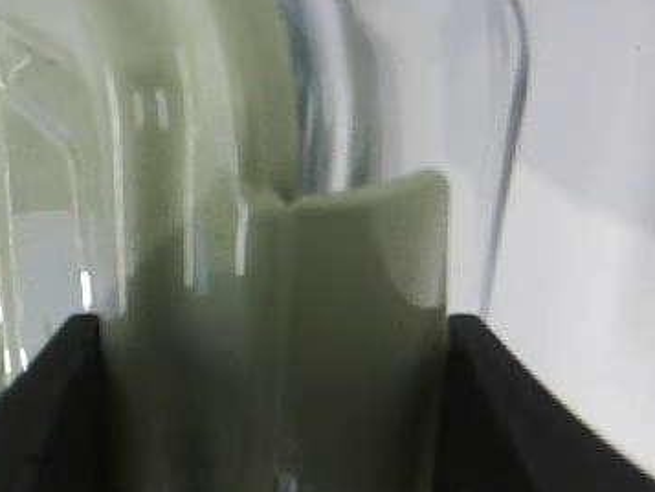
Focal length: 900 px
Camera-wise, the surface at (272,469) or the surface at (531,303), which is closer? surface at (272,469)
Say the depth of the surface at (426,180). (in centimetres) 9.4
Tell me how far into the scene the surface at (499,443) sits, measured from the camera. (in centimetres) 8.8
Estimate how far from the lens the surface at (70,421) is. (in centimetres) 9.2
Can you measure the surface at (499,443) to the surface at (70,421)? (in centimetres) 4.2
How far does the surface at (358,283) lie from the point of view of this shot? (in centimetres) 9.1
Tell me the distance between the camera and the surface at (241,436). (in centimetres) 9.3
